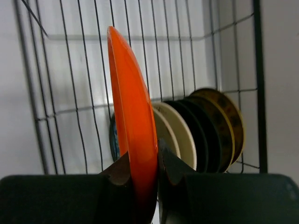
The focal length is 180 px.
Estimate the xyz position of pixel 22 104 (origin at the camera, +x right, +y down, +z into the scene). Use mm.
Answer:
(-201, -15, 280)

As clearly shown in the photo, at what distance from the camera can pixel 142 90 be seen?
0.284 feet

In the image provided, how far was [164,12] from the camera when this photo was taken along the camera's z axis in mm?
365

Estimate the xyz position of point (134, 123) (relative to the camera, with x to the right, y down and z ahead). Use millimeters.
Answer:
(-8, 4, 81)

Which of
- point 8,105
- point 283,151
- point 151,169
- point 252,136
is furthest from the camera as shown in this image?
point 252,136

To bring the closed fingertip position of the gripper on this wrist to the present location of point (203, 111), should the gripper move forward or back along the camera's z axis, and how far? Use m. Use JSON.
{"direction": "forward", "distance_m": 0.118}

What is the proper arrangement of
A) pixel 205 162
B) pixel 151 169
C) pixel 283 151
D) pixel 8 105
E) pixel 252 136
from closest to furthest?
1. pixel 151 169
2. pixel 205 162
3. pixel 8 105
4. pixel 283 151
5. pixel 252 136

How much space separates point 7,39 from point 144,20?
22.5 centimetres

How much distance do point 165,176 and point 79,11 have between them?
329mm

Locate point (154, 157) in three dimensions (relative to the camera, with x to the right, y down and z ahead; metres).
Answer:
(0.001, 0.020, 0.085)

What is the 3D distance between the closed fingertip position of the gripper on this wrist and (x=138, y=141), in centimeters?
6.9

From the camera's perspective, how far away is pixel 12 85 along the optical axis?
274mm

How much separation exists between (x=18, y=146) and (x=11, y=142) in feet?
0.034

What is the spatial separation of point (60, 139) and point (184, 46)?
0.986 feet

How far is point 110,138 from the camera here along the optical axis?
1.096ft

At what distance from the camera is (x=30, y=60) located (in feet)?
0.923

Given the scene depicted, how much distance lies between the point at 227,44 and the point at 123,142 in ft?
1.225

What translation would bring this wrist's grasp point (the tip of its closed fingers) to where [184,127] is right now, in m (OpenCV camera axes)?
(0.044, -0.004, 0.095)

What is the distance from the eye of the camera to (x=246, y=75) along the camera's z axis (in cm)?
42.5

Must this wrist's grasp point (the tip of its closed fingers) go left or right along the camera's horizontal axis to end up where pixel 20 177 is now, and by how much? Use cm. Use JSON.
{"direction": "left", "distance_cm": 2.2}

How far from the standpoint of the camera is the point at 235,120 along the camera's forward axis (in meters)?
0.286

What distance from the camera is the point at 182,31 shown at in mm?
384

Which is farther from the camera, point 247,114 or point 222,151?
point 247,114

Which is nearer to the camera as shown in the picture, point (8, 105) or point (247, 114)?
point (8, 105)

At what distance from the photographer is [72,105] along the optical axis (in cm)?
30.9

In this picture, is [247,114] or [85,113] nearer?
[85,113]

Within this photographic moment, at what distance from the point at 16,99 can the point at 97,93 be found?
0.120 metres
